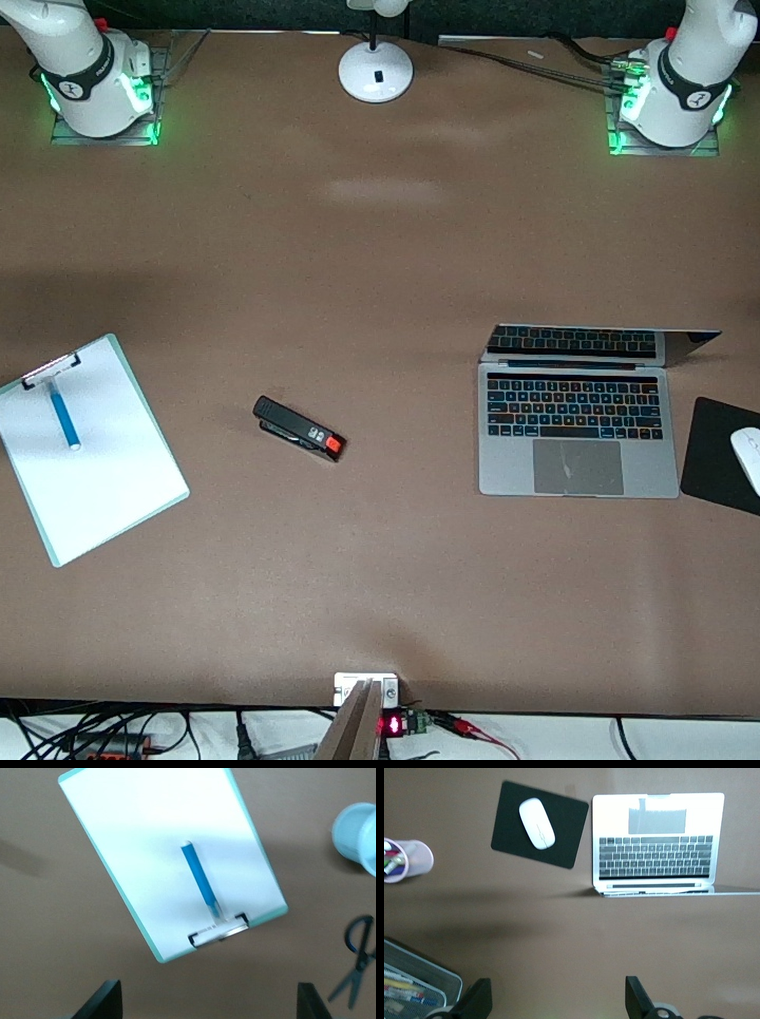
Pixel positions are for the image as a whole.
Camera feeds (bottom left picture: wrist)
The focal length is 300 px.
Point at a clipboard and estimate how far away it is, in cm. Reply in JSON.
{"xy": [137, 833], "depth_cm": 42.4}
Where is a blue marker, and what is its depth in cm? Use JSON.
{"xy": [201, 884], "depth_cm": 43.0}
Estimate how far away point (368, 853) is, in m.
0.421
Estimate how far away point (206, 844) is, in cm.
42.7
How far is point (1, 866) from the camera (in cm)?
43.7
